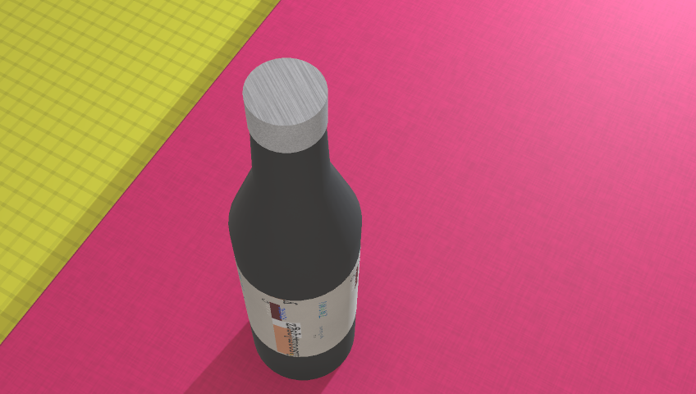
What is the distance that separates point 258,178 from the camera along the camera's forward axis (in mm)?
323

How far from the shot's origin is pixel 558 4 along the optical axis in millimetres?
626

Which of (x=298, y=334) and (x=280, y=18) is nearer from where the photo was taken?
(x=298, y=334)

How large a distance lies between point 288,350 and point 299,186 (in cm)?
14.4

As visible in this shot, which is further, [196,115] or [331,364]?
[196,115]

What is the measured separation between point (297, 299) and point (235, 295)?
0.14m

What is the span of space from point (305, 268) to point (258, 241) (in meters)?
0.02

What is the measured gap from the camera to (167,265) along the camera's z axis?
510 mm

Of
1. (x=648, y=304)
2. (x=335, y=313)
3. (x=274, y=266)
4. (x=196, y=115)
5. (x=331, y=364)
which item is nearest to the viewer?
(x=274, y=266)

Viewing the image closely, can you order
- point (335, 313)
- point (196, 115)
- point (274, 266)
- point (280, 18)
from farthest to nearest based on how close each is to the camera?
point (280, 18)
point (196, 115)
point (335, 313)
point (274, 266)

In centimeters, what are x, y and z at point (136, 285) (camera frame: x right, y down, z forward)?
(-12.9, 5.4, 50.3)

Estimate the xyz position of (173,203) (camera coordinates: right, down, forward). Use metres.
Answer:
(-0.112, 0.004, 0.533)

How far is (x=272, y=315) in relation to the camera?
15.64 inches

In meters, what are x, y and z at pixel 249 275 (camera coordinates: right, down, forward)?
(-0.044, 0.035, 0.372)

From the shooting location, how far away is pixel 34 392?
469 mm

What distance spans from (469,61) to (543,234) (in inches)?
5.70

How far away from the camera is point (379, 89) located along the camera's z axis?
0.58m

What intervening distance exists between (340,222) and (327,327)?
0.08 meters

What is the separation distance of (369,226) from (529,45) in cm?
19.3

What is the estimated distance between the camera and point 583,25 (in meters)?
0.62

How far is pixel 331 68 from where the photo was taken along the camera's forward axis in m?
0.59

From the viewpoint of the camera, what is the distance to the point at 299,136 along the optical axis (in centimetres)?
29.1
